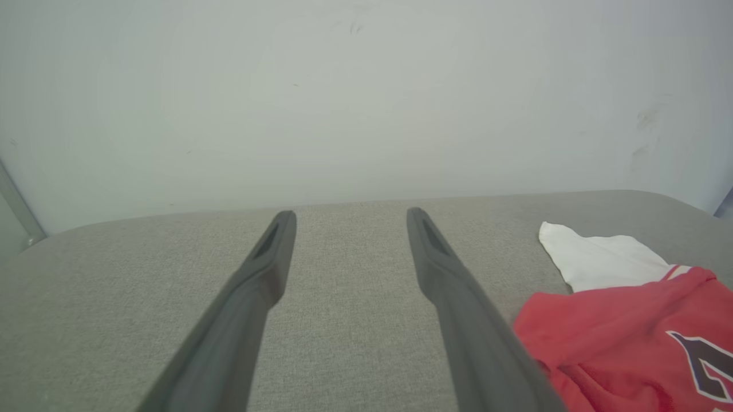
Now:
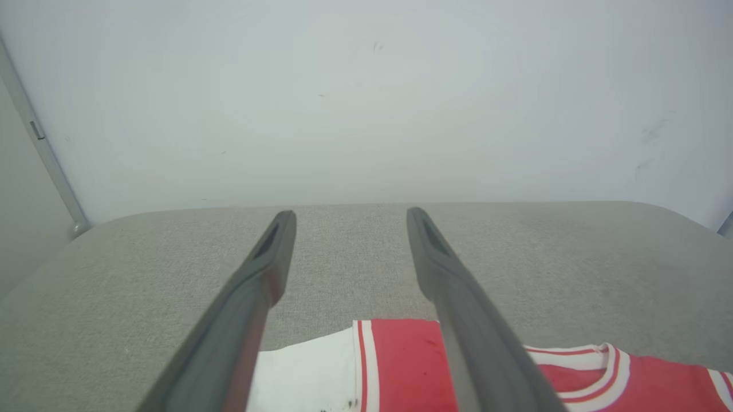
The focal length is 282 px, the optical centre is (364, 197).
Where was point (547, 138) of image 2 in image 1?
[540, 126]
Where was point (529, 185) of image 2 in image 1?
[522, 177]
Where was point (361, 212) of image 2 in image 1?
[341, 212]
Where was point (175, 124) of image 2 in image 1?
[132, 121]
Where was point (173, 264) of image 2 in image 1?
[118, 282]
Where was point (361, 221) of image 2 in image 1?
[342, 223]
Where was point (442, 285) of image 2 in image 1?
on the gripper
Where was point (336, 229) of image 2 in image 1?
[312, 232]
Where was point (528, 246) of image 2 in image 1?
[528, 244]
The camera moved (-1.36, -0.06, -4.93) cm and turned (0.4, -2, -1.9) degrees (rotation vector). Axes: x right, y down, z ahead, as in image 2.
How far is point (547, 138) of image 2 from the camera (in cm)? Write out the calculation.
Match in image 1: (540, 126)
Lens distortion: small
With the camera's turn undone = (540, 126) rotated by (-0.4, 2, 1.9) degrees = (556, 133)
Parallax in x = 556 − 547 = 9 px, too small to triangulate
Estimated depth ≈ 64.6 cm
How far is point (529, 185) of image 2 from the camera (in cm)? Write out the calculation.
Match in image 1: (522, 177)
Lens distortion: small
With the camera's turn undone = (522, 177) rotated by (-0.4, 2, 1.9) degrees = (536, 184)
Parallax in x = 536 − 529 = 7 px, too small to triangulate
Estimated depth ≈ 70.2 cm
